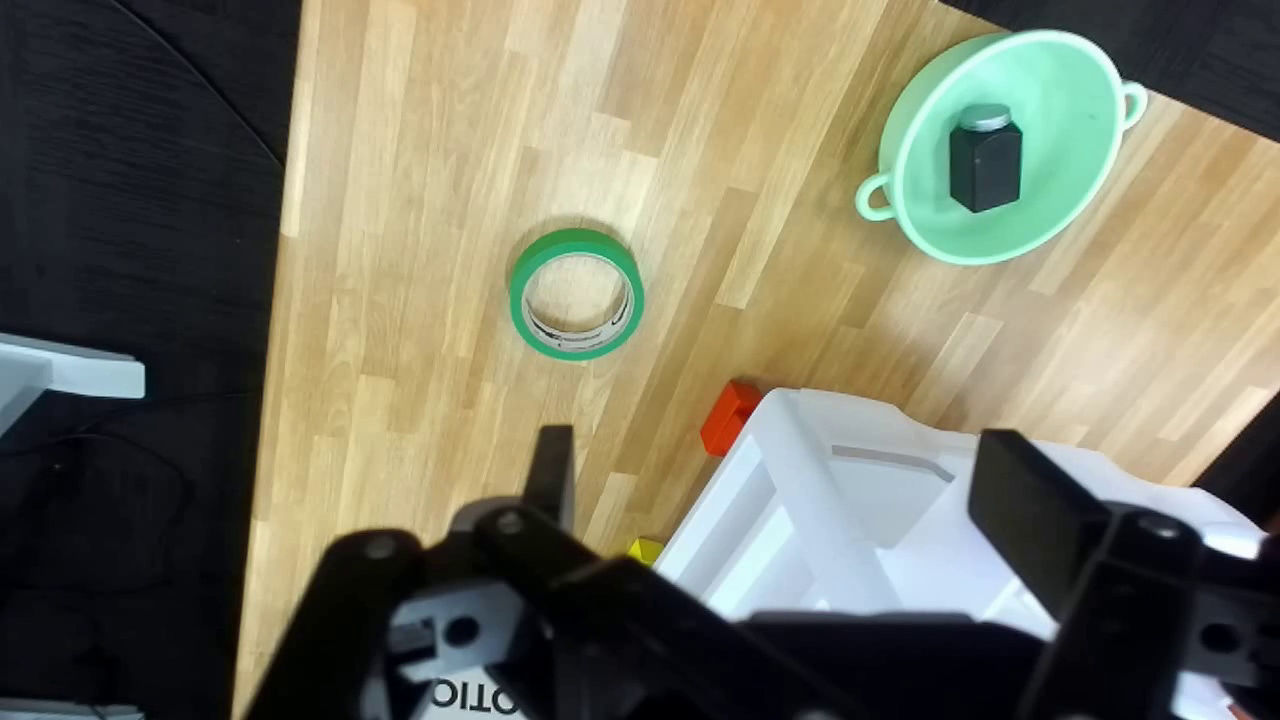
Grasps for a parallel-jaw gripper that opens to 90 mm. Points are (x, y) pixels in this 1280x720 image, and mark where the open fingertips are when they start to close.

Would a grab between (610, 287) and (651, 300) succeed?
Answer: Yes

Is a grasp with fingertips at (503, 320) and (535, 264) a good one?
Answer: No

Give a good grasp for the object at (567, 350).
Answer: [[497, 299], [541, 294]]

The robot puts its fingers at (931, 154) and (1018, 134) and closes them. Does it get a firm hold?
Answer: Yes

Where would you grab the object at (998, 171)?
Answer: [[922, 160], [1025, 147]]

